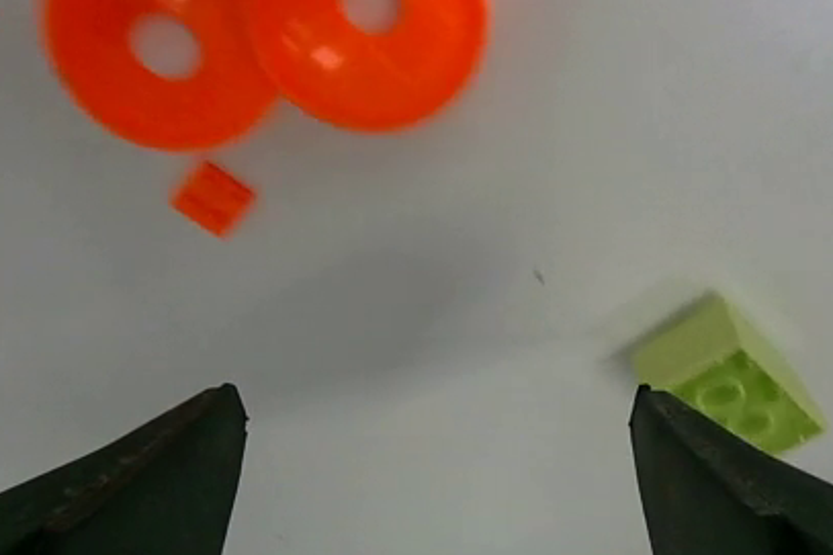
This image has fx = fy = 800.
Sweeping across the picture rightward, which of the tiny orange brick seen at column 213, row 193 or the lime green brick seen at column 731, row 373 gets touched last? the lime green brick
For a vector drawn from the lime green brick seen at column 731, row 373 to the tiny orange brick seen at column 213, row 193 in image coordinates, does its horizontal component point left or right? left
